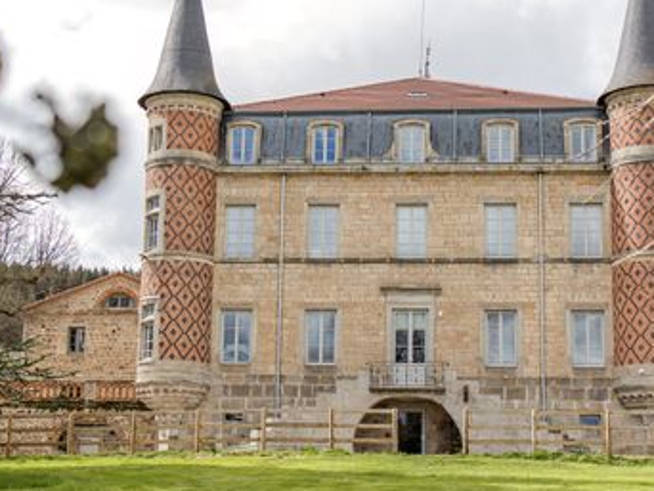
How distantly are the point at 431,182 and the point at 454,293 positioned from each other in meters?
3.14

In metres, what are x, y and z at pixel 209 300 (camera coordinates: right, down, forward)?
(-3.13, 1.48, 30.36)

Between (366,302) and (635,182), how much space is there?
7647 mm

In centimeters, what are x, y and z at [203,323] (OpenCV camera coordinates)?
(-325, 207, 3006)

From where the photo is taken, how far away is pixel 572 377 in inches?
1160

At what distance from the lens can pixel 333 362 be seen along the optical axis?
30.4 meters

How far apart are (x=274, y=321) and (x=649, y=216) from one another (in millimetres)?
10075

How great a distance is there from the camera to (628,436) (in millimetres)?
28091

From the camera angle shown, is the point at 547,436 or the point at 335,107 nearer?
the point at 547,436

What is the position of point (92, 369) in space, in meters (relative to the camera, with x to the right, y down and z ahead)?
(-8.66, 4.60, 42.10)

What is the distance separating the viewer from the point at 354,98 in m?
33.8

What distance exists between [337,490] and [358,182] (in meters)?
17.2

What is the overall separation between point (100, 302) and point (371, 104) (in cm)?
1512

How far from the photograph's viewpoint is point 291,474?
709 inches

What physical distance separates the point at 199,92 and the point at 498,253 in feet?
29.7

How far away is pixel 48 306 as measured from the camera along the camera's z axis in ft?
141

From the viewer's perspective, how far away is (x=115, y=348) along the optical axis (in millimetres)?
42248

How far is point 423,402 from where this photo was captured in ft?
101

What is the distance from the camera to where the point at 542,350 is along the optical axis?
2984cm
